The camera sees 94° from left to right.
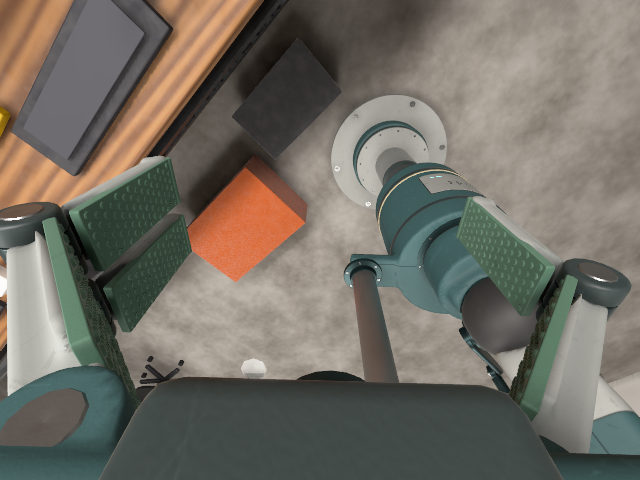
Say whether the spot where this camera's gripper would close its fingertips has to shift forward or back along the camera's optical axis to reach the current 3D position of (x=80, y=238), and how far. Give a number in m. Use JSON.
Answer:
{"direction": "back", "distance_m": 0.068}

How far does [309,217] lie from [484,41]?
1.114 meters

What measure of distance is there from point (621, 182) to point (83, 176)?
231.2cm

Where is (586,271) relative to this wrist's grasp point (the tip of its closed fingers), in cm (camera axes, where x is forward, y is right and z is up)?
(-6.8, 9.5, -2.7)

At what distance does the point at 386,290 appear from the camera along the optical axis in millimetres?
1939

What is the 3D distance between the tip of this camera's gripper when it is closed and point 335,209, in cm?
148.2

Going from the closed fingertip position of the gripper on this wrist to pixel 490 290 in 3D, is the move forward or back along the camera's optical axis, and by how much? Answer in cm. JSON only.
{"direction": "forward", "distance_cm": 30.5}

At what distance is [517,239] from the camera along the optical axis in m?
0.128

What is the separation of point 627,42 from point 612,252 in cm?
113.6

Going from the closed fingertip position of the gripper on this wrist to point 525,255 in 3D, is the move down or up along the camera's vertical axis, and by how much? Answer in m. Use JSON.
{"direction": "down", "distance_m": 0.022}

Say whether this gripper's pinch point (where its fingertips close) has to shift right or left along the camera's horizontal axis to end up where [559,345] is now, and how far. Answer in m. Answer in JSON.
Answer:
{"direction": "right", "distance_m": 0.063}

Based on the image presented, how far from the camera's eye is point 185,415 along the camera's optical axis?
0.85 inches

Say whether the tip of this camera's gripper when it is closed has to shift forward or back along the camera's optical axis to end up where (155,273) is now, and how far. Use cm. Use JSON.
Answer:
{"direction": "back", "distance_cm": 2.5}

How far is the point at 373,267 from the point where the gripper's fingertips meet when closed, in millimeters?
521

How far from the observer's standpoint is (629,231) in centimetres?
168.9

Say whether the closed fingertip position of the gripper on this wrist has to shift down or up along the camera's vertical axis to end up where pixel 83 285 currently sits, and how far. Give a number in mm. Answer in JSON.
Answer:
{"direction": "down", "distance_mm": 28}

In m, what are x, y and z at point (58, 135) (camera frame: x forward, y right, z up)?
(0.672, -0.592, 0.237)

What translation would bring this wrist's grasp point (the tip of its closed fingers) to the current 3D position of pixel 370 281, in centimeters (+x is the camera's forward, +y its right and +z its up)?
(45.8, 10.6, -10.5)

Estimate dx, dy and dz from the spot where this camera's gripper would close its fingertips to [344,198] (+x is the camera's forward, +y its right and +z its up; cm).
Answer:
(143.8, 13.2, 20.9)

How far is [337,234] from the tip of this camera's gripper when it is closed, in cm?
155.7
